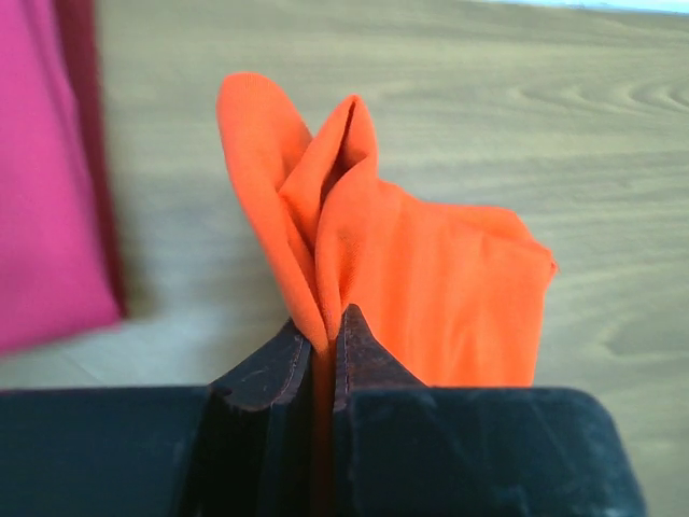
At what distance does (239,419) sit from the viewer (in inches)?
1.70

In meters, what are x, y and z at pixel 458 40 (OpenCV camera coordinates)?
(0.072, -0.146, 0.273)

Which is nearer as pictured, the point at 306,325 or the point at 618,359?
the point at 306,325

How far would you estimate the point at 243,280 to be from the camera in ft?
0.744

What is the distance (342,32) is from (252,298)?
6.69 inches

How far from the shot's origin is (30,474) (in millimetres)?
31

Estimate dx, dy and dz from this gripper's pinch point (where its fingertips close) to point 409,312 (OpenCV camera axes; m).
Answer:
(0.036, 0.007, 0.056)

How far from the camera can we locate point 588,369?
0.871ft

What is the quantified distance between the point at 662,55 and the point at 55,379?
1.458ft

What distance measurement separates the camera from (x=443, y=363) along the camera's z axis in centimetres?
22.2

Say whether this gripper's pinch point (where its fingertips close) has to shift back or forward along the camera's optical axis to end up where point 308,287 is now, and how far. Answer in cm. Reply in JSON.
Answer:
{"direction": "back", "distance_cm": 2.9}

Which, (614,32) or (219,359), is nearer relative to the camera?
(219,359)

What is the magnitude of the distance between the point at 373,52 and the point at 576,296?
0.201 meters

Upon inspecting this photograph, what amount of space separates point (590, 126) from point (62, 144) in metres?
0.312

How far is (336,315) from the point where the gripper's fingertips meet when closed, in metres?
0.034

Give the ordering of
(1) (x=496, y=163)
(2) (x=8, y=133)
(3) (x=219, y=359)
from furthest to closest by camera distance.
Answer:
1. (1) (x=496, y=163)
2. (3) (x=219, y=359)
3. (2) (x=8, y=133)

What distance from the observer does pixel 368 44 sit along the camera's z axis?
0.259 metres

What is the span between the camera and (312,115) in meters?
0.246

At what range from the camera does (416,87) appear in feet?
0.860

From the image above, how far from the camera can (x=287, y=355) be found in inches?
3.76

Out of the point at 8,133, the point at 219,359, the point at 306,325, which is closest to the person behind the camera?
the point at 306,325

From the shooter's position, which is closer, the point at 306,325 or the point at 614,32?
the point at 306,325

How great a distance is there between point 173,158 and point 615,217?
283 millimetres

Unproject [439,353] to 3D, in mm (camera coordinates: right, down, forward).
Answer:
(49, 47, 222)

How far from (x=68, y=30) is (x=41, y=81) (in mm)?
48

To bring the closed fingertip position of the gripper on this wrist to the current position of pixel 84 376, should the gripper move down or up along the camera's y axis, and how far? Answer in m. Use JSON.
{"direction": "down", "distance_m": 0.039}

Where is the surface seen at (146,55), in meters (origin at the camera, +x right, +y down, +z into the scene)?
(-0.111, -0.115, 0.230)
